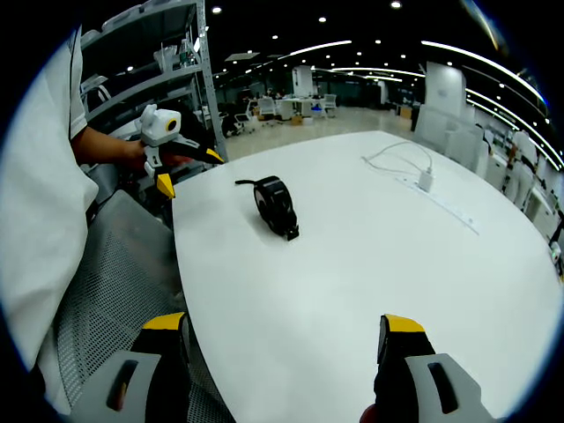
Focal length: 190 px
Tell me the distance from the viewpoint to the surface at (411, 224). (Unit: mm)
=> 313 mm.
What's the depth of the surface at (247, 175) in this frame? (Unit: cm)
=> 50.9 cm.
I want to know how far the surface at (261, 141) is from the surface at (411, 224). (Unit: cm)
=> 303.2 cm.
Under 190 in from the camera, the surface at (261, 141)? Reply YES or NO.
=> YES.
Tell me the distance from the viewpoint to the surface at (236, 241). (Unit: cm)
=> 31.0 cm.
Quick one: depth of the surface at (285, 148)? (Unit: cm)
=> 64.2 cm.
